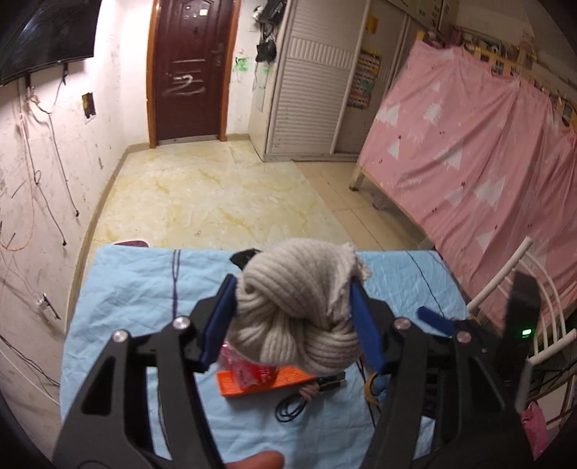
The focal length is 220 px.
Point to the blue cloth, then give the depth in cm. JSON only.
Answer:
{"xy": [137, 289], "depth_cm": 21.3}

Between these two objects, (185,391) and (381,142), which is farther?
(381,142)

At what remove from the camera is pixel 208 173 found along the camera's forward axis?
5.915 ft

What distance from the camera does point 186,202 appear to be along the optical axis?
4.863 feet

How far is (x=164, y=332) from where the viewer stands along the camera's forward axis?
0.065m

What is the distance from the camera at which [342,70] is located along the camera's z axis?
1662 mm

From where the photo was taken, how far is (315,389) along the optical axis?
6.46 inches

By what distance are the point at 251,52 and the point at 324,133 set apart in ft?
3.884

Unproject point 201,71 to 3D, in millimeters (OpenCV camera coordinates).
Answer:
(-928, -1605, 1728)

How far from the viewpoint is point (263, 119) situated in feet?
6.295

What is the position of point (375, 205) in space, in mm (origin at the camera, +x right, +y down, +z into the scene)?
(728, -194, 1836)

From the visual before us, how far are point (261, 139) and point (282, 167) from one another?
36.3 cm

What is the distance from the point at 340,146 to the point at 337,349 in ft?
8.213

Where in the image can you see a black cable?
(292, 410)

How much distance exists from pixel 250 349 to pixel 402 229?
182.4 centimetres

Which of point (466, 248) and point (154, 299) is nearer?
point (154, 299)

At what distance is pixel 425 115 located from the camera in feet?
3.985

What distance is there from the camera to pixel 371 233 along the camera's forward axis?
1584 millimetres

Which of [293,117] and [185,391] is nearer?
[185,391]
